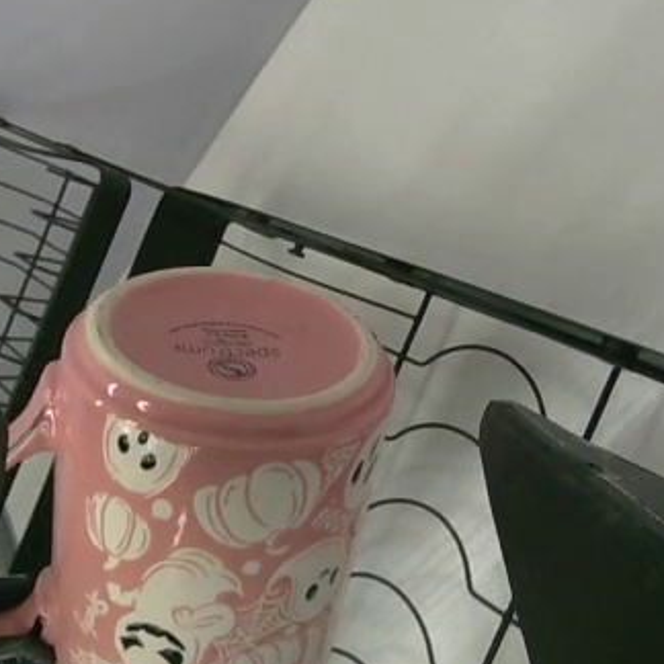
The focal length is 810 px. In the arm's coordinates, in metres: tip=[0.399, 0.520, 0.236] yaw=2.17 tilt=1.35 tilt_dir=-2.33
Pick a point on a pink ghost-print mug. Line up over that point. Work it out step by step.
Pink ghost-print mug: at (210, 410)
Going straight down, the gripper lands at: (626, 524)
Gap right in the image ~ -0.022 m
Gap up in the image ~ 0.007 m
Image right, in the arm's axes = (cos(yaw), sin(yaw)) = (cos(2.17), sin(2.17)) = (-0.564, 0.826)
Image up, in the arm's axes = (-sin(yaw), cos(yaw)) = (-0.826, -0.564)
Move = gap right * image right + gap up * image up = -0.022 * (-0.564, 0.826) + 0.007 * (-0.826, -0.564) = (0.007, -0.022) m
Goal = tip + move = (0.399, 0.520) + (0.007, -0.022) = (0.406, 0.498) m
Distance to move = sqrt(0.007**2 + (-0.022)**2) = 0.023 m
Already lined up (within 0.02 m)? 0.023 >= 0.02, so no
